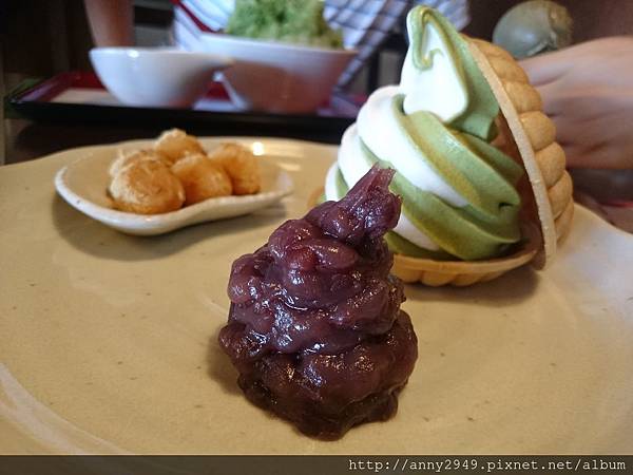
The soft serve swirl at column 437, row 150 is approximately 2.3 inches in width.
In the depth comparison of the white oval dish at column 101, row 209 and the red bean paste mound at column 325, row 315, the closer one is the red bean paste mound.
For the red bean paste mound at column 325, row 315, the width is 2.0 inches.
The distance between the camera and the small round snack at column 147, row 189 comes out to 12.2 inches.
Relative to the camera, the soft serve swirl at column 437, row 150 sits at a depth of 11.3 inches.
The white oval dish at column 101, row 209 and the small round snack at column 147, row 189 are 0.7 inches apart.
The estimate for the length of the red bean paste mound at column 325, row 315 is 2.9 inches.
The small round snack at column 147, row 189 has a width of 1.1 inches.
